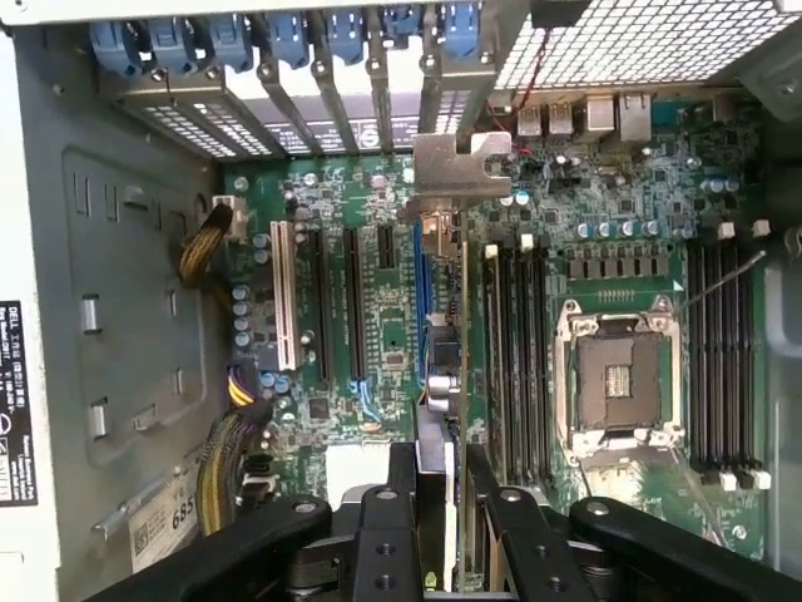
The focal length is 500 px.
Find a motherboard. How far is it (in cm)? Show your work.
Pixel: (617, 383)
Edges: (232, 336), (760, 329)
Span in pixels = sqrt((760 - 232)^2 + (336 - 329)^2) = 528 px
Real span: about 31.7 cm
Distance = focal length * real span / span in pixels = 500 * 31.7 / 528 = 30.0 cm
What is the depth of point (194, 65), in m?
0.18
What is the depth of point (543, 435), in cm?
29.6
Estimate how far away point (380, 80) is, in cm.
18.8
